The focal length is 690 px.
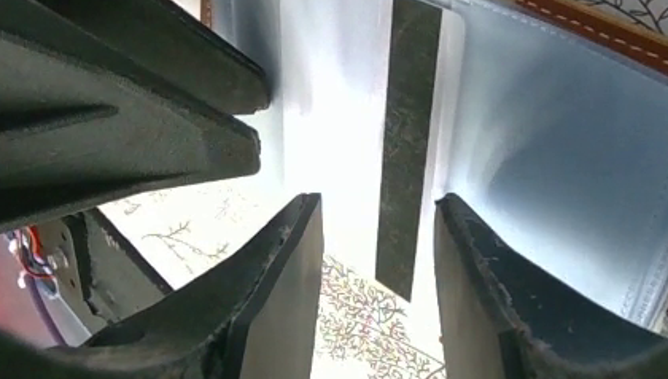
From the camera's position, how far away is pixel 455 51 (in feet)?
0.460

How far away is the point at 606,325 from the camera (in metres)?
0.076

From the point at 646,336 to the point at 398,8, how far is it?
0.304ft

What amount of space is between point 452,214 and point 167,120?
70 mm

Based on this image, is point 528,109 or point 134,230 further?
point 134,230

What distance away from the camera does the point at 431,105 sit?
0.499 ft

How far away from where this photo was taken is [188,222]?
11.64 inches

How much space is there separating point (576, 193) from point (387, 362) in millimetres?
113

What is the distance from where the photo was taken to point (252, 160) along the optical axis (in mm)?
169

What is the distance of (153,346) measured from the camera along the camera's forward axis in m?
0.072

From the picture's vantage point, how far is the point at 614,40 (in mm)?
120

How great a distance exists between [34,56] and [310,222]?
0.070 meters

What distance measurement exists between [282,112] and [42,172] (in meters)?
0.062

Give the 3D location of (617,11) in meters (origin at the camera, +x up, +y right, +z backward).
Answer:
(0.032, 0.052, -0.119)

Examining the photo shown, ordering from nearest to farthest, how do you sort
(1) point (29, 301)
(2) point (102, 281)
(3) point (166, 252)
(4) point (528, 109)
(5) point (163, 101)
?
1. (4) point (528, 109)
2. (5) point (163, 101)
3. (3) point (166, 252)
4. (2) point (102, 281)
5. (1) point (29, 301)

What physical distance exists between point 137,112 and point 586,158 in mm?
97

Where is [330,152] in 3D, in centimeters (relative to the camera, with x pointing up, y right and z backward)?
(1.0, -0.1, -18.5)

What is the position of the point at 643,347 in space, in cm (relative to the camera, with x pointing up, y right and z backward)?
(-1.6, 3.1, -7.0)

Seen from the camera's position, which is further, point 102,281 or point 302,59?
point 102,281

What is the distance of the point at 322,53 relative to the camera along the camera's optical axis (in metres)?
0.168

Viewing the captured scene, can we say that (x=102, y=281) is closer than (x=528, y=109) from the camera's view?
No

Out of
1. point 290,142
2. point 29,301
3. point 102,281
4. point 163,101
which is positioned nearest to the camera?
point 163,101

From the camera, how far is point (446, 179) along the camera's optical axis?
0.525 ft
